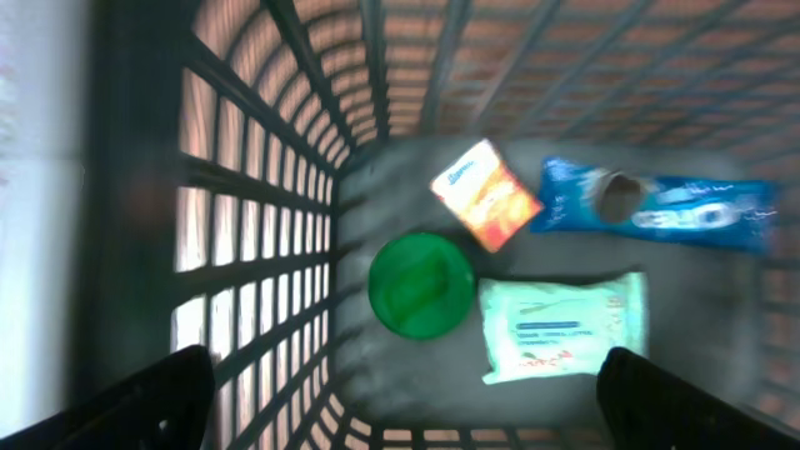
Input: If I put my fingers on the right side of the wipes packet seen at column 554, row 324, from the camera's view, are they between the wipes packet seen at column 554, row 324 and the blue Oreo pack?
[1] yes
[2] no
Output: [1]
Input: Which side of the blue Oreo pack is the midpoint between the blue Oreo pack and the wipes packet seen at column 554, row 324, left or right?
[1] right
[2] left
Output: [2]
